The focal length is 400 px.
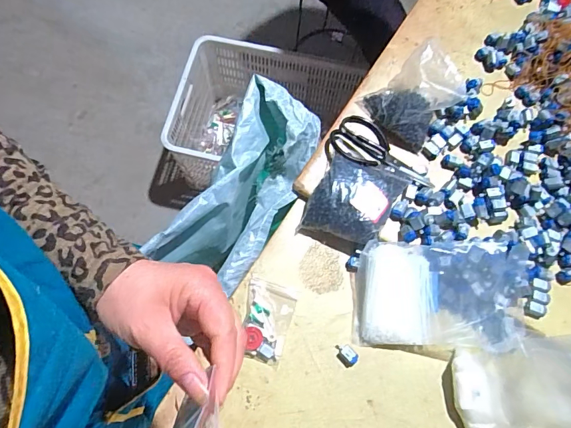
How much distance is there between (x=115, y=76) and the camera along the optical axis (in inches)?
61.87

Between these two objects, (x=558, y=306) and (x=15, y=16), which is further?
(x=15, y=16)

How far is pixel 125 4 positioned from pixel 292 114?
136.9 centimetres

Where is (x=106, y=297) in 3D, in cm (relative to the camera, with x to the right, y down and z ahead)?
(-12.7, 5.9, 28.0)

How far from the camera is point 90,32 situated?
160.5 centimetres

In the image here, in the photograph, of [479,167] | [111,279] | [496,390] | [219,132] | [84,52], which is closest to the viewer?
[111,279]

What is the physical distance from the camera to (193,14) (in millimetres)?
1689

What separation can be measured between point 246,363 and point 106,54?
147.7 centimetres

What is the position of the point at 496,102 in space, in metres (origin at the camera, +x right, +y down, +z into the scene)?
(0.391, -0.207, 0.734)

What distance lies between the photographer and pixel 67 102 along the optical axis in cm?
154.2

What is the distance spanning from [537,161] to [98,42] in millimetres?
1616

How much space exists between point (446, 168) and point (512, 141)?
0.485ft

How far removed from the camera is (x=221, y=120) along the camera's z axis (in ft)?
4.689

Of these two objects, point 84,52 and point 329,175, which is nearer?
point 329,175

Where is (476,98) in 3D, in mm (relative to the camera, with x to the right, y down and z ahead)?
(343, -208, 714)

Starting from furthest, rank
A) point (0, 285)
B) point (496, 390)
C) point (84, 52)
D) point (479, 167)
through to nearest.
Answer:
point (84, 52), point (479, 167), point (496, 390), point (0, 285)

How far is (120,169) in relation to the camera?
4.816 ft

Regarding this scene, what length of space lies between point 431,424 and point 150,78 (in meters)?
1.478

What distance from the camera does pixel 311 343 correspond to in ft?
2.002

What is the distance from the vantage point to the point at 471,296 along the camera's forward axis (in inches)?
23.27

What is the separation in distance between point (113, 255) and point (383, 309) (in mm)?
429

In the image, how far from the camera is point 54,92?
5.070 ft

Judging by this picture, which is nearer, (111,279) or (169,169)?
(111,279)
